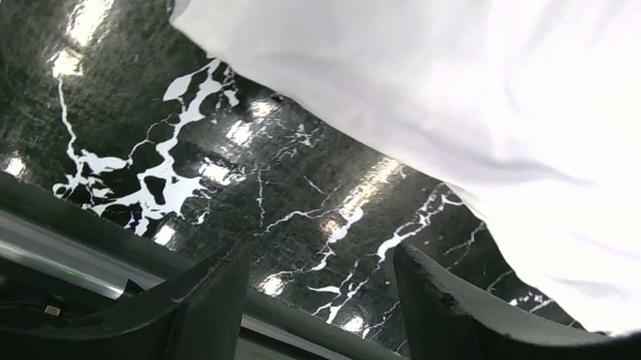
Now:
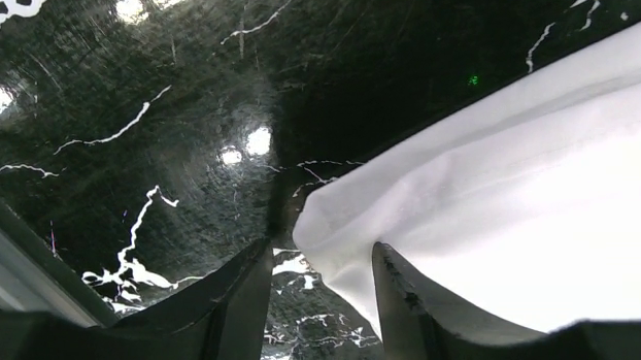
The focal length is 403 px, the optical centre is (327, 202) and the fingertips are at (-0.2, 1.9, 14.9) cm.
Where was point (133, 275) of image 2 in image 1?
[91, 169]
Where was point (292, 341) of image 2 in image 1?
[254, 171]
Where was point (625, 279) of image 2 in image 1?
out of view
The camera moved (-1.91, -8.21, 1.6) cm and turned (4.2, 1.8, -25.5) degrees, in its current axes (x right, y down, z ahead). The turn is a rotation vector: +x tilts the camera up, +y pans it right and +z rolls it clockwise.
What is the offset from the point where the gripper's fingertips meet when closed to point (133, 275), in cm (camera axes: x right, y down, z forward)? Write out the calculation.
Match in image 1: (91, 169)
Lens distortion: small
Corrected for the turn = (91, 169) rotated by (-4.2, -1.8, 25.5) degrees = (108, 96)
Shift in y = 96 - 275 = -179 px
Pixels from centre = 96 - 202 = -106 px
Depth = (focal length × move down - pixels from centre × move ahead) / shift = (403 × (-8.21) - (-106) × 1.6) / (-179) = (-3308.63 - (-169.6)) / (-179) = -3139.03 / (-179) = 17.5 cm
Right of the camera = (x - centre x) × depth / focal length = (133 - 327) × 17.5 / 403 = -8.4 cm
Down from the camera = (y - centre y) × depth / focal length = (275 - 202) × 17.5 / 403 = 3.2 cm
Offset = (right, down, depth) - fingertips = (-8.4, 3.2, 17.5) - (-0.2, 1.9, 14.9) = (-8.2, 1.3, 2.6) cm
Is that point where the fingertips would close? no
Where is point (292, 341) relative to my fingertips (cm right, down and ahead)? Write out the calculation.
Match in image 1: (254, 171)
Lens distortion: small
Corrected for the turn = (254, 171) rotated by (-4.2, -1.8, 25.5) degrees = (256, 168)
Shift in y = 168 - 341 = -173 px
Pixels from centre = 168 - 202 = -34 px
Depth = (focal length × move down - pixels from centre × move ahead) / shift = (403 × (-8.21) - (-34) × 1.6) / (-173) = (-3308.63 - (-54.4)) / (-173) = -3254.23 / (-173) = 18.8 cm
Right of the camera = (x - centre x) × depth / focal length = (292 - 327) × 18.8 / 403 = -1.6 cm
Down from the camera = (y - centre y) × depth / focal length = (341 - 202) × 18.8 / 403 = 6.5 cm
Offset = (right, down, depth) - fingertips = (-1.6, 6.5, 18.8) - (-0.2, 1.9, 14.9) = (-1.4, 4.6, 3.9) cm
Is that point where the fingertips would close? no
